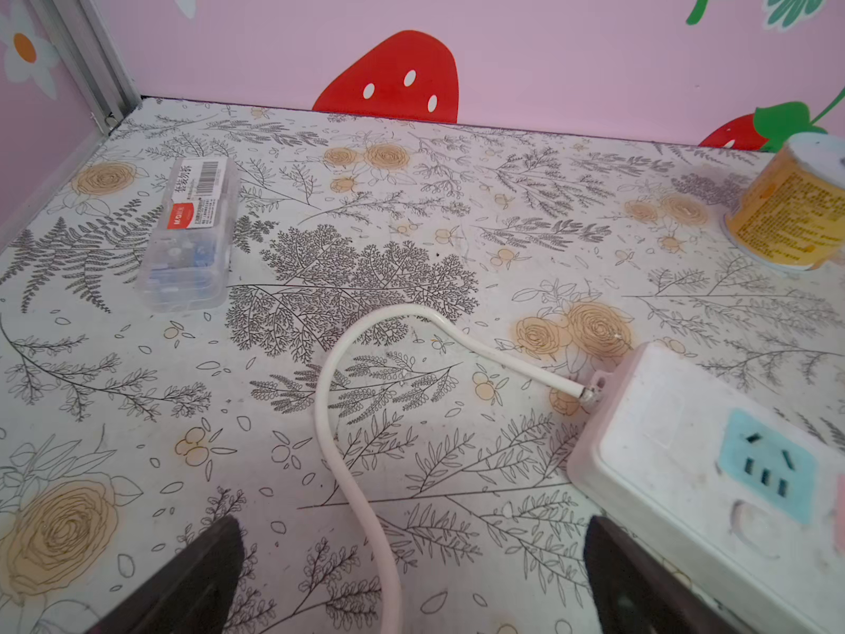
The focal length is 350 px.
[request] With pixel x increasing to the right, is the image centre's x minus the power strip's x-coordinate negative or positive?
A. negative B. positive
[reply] A. negative
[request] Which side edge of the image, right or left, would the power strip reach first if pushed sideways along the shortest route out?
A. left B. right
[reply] B. right
